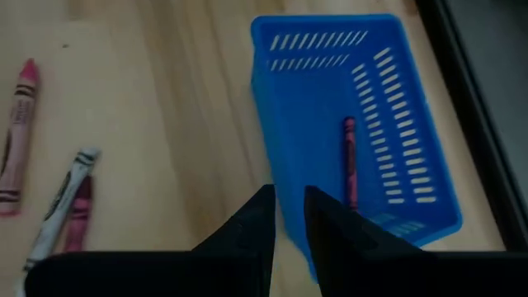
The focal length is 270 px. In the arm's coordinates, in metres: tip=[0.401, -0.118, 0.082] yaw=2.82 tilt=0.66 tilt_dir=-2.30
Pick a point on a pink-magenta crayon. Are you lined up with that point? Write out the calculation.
Pink-magenta crayon: pixel (79, 217)
Going straight down, the gripper lands at: (245, 204)
Error right in the picture ≈ -0.099 m
Error up in the picture ≈ -0.010 m
Picture right, in the arm's axes = (cos(yaw), sin(yaw)) = (cos(2.82), sin(2.82)) = (-0.949, 0.316)
Picture up, in the arm's axes = (-sin(yaw), cos(yaw)) = (-0.316, -0.949)
Move = error right · picture right + error up · picture up = -0.099 · (-0.949, 0.316) + (-0.010) · (-0.316, -0.949) = (0.097, -0.022) m
Goal = tip + move = (0.401, -0.118) + (0.097, -0.022) = (0.498, -0.140) m
Distance to move = √(0.097² + (-0.022)²) = 0.099 m
Lined up (within 0.02 m)? 0.099 ≥ 0.02, so no
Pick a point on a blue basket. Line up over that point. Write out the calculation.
Blue basket: pixel (334, 70)
Going straight down, the gripper lands at: (245, 204)
Error right in the picture ≈ 0.072 m
Error up in the picture ≈ 0.112 m
Picture right, in the arm's axes = (cos(yaw), sin(yaw)) = (cos(2.82), sin(2.82)) = (-0.949, 0.316)
Picture up, in the arm's axes = (-sin(yaw), cos(yaw)) = (-0.316, -0.949)
Move = error right · picture right + error up · picture up = 0.072 · (-0.949, 0.316) + 0.112 · (-0.316, -0.949) = (-0.104, -0.084) m
Goal = tip + move = (0.401, -0.118) + (-0.104, -0.084) = (0.297, -0.202) m
Distance to move = √((-0.104)² + (-0.084)²) = 0.134 m
Lined up to begin with (within 0.02 m)? 0.134 ≥ 0.02, so no
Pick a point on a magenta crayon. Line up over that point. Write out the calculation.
Magenta crayon: pixel (17, 141)
Going straight down, the gripper lands at: (245, 204)
Error right in the picture ≈ -0.134 m
Error up in the picture ≈ 0.031 m
Picture right, in the arm's axes = (cos(yaw), sin(yaw)) = (cos(2.82), sin(2.82)) = (-0.949, 0.316)
Picture up, in the arm's axes = (-sin(yaw), cos(yaw)) = (-0.316, -0.949)
Move = error right · picture right + error up · picture up = -0.134 · (-0.949, 0.316) + 0.031 · (-0.316, -0.949) = (0.117, -0.072) m
Goal = tip + move = (0.401, -0.118) + (0.117, -0.072) = (0.518, -0.190) m
Distance to move = √(0.117² + (-0.072)²) = 0.137 m
Lined up to begin with (within 0.02 m)? 0.137 ≥ 0.02, so no
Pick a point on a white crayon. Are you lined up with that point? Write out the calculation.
White crayon: pixel (87, 155)
Going straight down, the gripper lands at: (245, 204)
Error right in the picture ≈ -0.099 m
Error up in the picture ≈ 0.026 m
Picture right, in the arm's axes = (cos(yaw), sin(yaw)) = (cos(2.82), sin(2.82)) = (-0.949, 0.316)
Picture up, in the arm's axes = (-sin(yaw), cos(yaw)) = (-0.316, -0.949)
Move = error right · picture right + error up · picture up = -0.099 · (-0.949, 0.316) + 0.026 · (-0.316, -0.949) = (0.086, -0.056) m
Goal = tip + move = (0.401, -0.118) + (0.086, -0.056) = (0.487, -0.174) m
Distance to move = √(0.086² + (-0.056)²) = 0.103 m
Lined up (within 0.02 m)? 0.103 ≥ 0.02, so no
